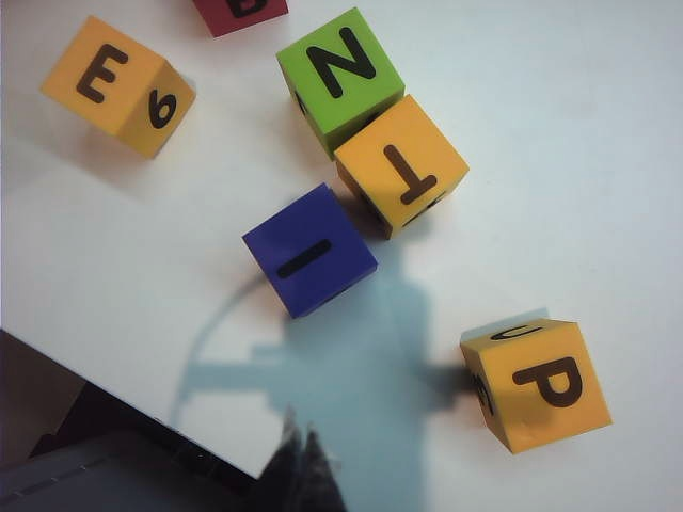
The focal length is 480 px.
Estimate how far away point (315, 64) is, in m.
0.253
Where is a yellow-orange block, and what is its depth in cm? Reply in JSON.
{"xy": [539, 383], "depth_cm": 23.5}
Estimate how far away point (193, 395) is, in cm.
28.9
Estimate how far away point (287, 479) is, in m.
0.083
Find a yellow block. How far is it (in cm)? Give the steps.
Position in the image: (117, 86)
Opposite edges: (96, 126), (146, 47)
Size in the image = √((146 − 96)² + (126 − 47)²) = 93 px
Real size ≈ 5.0 cm
Distance from the camera = focal length × real size / size in the image = 480 × 5.0 / 93 = 25.8 cm
